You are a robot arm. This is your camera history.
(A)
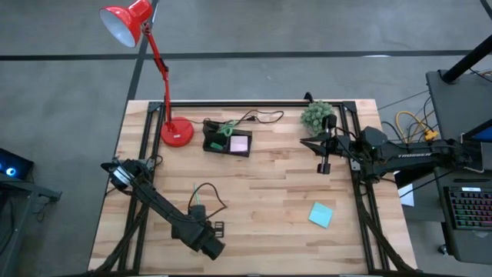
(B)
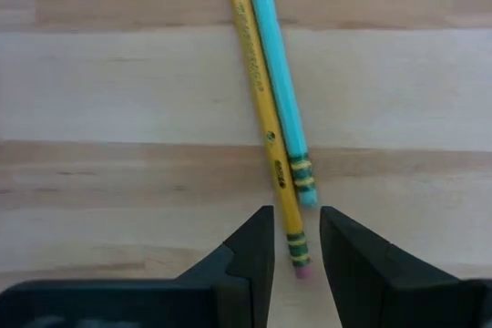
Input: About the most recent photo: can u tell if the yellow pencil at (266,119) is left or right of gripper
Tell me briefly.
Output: Left, that's it.
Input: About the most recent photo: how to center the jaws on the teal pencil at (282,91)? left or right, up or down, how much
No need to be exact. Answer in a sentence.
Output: Shift it 0.01 m left and 0.04 m up.
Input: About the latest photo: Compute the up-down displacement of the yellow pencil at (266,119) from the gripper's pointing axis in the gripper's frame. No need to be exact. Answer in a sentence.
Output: Go 0.03 m up.
